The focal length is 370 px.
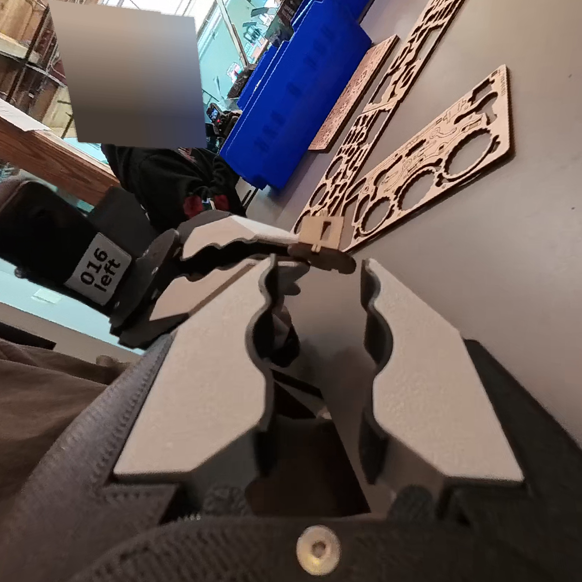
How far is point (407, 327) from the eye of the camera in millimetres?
94

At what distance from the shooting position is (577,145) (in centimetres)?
16.0

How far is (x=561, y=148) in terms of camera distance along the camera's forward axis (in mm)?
167

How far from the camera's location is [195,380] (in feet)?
0.27

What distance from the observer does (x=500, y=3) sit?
285 millimetres

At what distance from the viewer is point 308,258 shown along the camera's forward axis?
156 millimetres

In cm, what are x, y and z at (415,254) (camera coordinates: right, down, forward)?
(7.9, -2.2, 22.6)

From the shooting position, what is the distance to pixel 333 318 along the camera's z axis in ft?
0.91

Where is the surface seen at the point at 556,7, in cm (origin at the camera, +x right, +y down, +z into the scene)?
(16.7, -17.7, 22.0)

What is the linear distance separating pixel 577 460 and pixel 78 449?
8.8cm

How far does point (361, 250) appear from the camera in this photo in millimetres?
290

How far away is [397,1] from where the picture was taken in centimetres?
55.5

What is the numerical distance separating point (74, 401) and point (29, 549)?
0.22m

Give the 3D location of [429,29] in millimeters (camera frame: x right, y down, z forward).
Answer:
(148, -272, 379)

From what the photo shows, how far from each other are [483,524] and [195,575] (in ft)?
0.14
